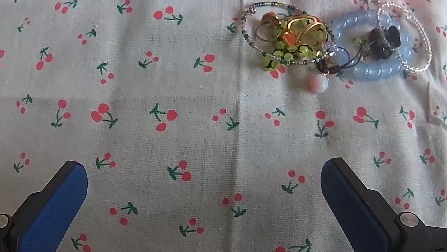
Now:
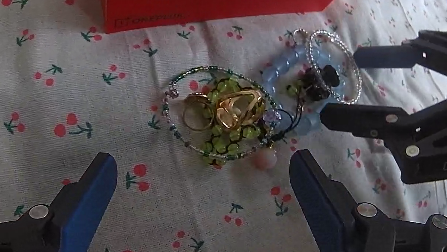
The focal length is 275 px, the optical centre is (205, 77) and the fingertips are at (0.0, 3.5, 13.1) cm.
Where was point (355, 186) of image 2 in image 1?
[402, 142]
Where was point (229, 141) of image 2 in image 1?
[287, 51]
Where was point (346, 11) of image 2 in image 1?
out of view
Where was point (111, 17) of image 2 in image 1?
out of view
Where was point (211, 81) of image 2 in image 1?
[287, 17]
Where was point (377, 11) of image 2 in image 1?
out of view
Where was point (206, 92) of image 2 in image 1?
[280, 20]
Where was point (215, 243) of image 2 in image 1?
[249, 129]
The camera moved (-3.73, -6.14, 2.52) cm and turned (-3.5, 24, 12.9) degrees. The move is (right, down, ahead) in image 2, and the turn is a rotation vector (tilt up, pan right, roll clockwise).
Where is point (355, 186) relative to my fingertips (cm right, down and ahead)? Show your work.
In image 1: (402, 142)
Lens distortion: too large to triangulate
Depth by eye ≈ 15.3 cm
Right of the camera ≈ 10.0 cm
Down from the camera ≈ 7.2 cm
From the fingertips = (right, down, depth) − fingertips = (10.0, 7.2, 15.3) − (0.0, 3.5, 13.1) = (10.0, 3.7, 2.2) cm
Would closing now pinch that exact spot? no
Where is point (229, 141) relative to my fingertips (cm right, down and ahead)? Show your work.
In image 1: (287, 51)
Lens distortion: small
Without the rotation = (287, 51) rotated by (3.5, -24, -12.9) degrees = (161, 30)
Shift in y = 30 − 141 = -111 px
Pixels from centre = 30 − 77 = -47 px
Depth = (focal length × move down − pixels from centre × move ahead) ÷ shift = (275 × (-6.14) − (-47) × 2.52) ÷ (-111) = (-1688.5 − (-118.44)) ÷ (-111) = -1570.06 ÷ (-111) = 14.1 cm
Right of the camera = (x − centre x) × depth ÷ focal length = (229 − 205) × 14.1 ÷ 275 = 1.2 cm
Down from the camera = (y − centre y) × depth ÷ focal length = (141 − 77) × 14.1 ÷ 275 = 3.3 cm
From the fingertips = (right, down, depth) − fingertips = (1.2, 3.3, 14.1) − (0.0, 3.5, 13.1) = (1.2, -0.2, 1.0) cm
Would closing now pinch that exact spot? maybe
